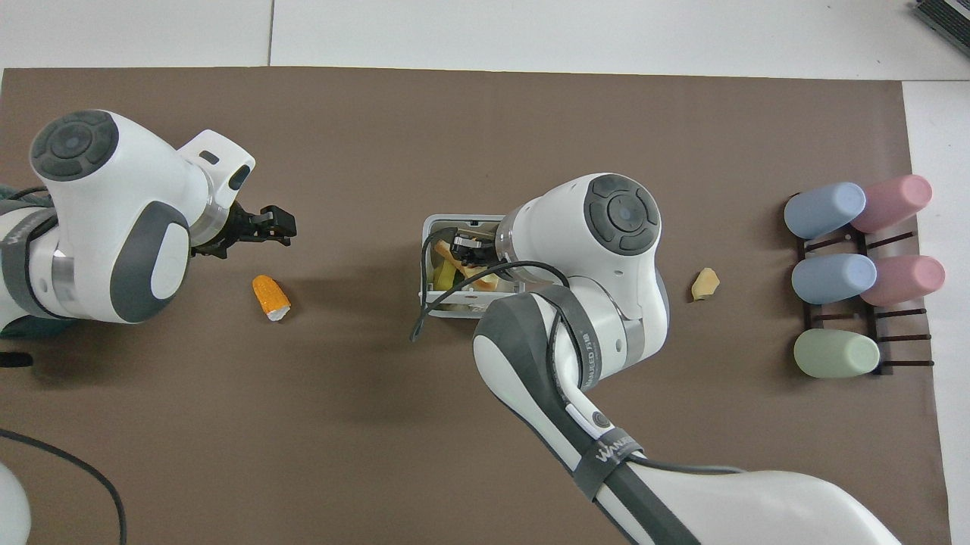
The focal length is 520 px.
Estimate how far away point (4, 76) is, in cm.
93.1
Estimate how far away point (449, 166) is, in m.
0.91
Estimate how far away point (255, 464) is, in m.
0.82
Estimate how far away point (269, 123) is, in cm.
91.7
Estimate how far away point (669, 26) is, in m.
0.96
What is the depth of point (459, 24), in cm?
94.7
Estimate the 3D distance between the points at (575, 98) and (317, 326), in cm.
60.1
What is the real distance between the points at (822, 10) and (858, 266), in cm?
52.8
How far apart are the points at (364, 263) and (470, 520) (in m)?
0.45
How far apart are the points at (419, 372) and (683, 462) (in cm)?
45.5
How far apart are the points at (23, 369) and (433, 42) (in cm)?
87.5
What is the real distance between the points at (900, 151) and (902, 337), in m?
0.33
